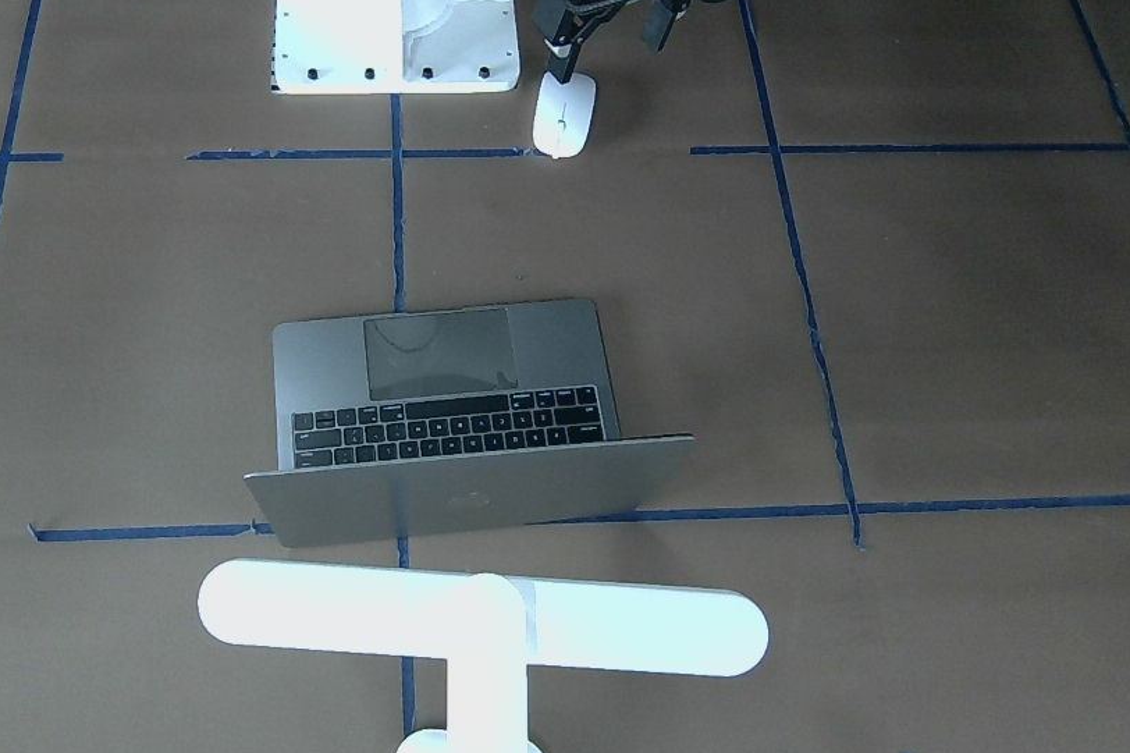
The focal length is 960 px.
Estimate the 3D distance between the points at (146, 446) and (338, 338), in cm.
19.6
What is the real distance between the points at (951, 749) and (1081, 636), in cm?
15.9
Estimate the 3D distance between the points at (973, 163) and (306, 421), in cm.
75.2
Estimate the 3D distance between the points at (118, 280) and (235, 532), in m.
0.284
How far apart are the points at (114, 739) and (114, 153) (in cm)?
57.3
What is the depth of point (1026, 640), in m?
0.815
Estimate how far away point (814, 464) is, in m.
0.879
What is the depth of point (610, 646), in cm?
46.2
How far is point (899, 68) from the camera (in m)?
1.073
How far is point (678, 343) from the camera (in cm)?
92.2
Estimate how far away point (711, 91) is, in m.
1.058
